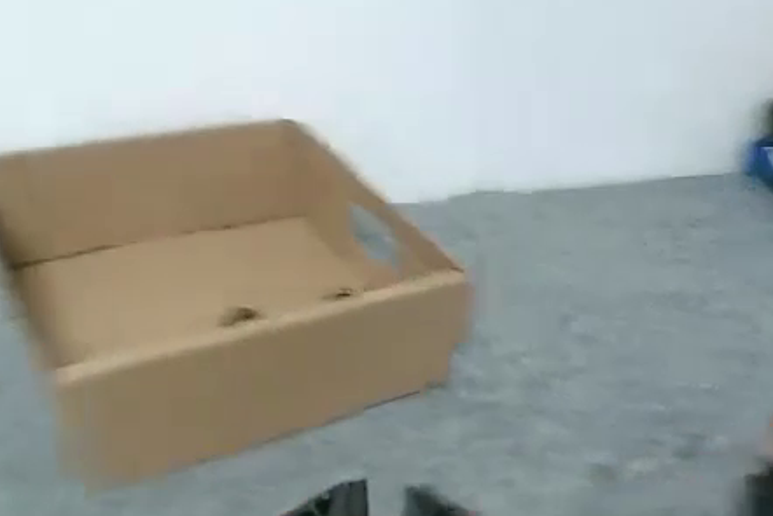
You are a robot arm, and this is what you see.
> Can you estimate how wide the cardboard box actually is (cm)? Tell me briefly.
Just about 20.1 centimeters.
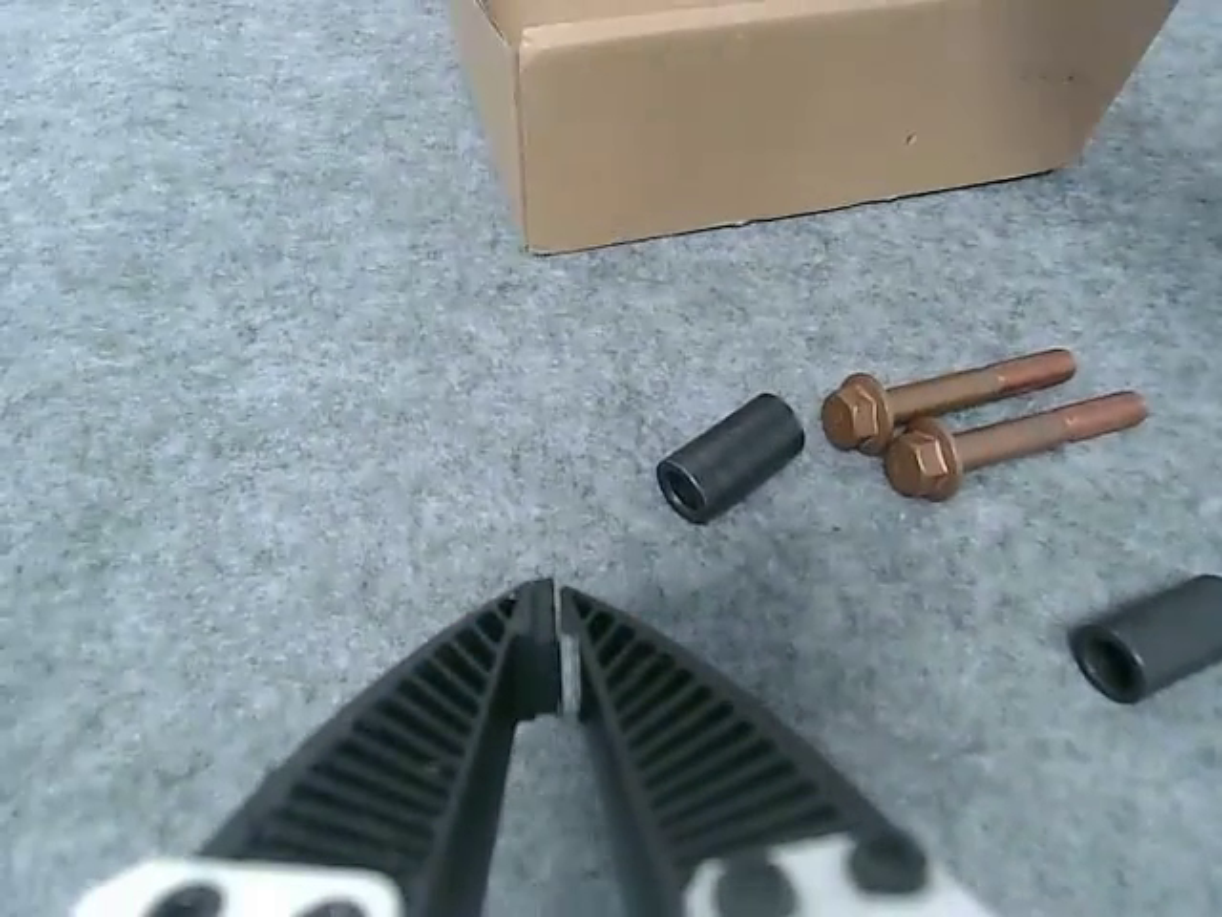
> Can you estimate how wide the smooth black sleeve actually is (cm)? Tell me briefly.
Just about 1.8 centimeters.
